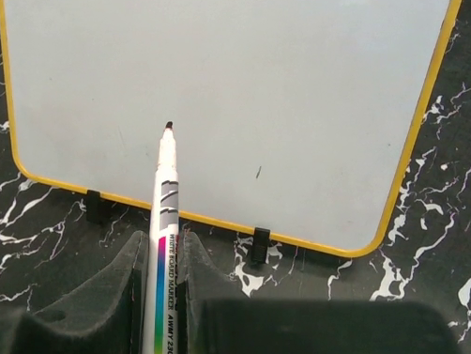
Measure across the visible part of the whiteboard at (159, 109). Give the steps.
Actual span ≈ 34.8 cm
Edges: (8, 109), (423, 109)
Span in pixels = 423 − 8 = 415 px
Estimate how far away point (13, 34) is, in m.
0.355
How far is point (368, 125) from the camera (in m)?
0.285
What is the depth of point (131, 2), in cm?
30.9
